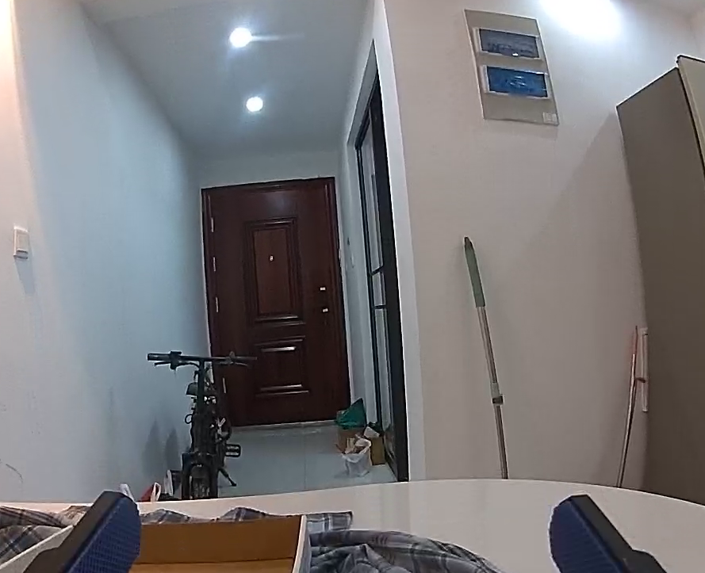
please estimate depth for pixel (380, 269)
roughly 9.5 feet
Please verify whether the lens is less than 4.3 feet from pixel (323, 53). Reply YES or NO.
NO
How far would I have to move to get from pixel (323, 452) to pixel (323, 53) in a straight line?
roughly 8.7 feet
Depth check: is pixel (319, 382) in front of pixel (208, 107) from the camera's point of view? Reply YES or NO.
NO
What distance is there between pixel (474, 263) and pixel (383, 275)?
roughly 4.0 feet
Quick one: depth of pixel (383, 275)?
roughly 9.3 feet
